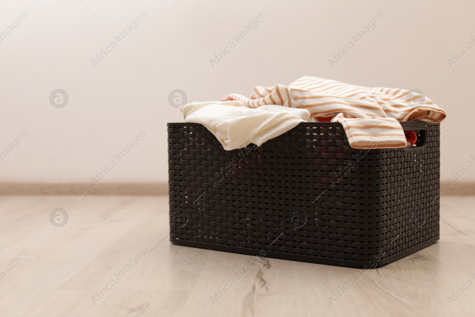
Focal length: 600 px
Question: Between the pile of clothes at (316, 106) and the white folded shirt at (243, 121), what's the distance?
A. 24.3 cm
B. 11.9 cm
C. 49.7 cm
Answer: B

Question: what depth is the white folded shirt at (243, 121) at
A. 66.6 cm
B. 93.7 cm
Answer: B

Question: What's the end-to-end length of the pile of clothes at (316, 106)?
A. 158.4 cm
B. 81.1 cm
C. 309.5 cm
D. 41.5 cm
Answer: D

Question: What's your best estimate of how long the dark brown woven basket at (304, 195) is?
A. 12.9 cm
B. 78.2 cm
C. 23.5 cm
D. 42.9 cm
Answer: D

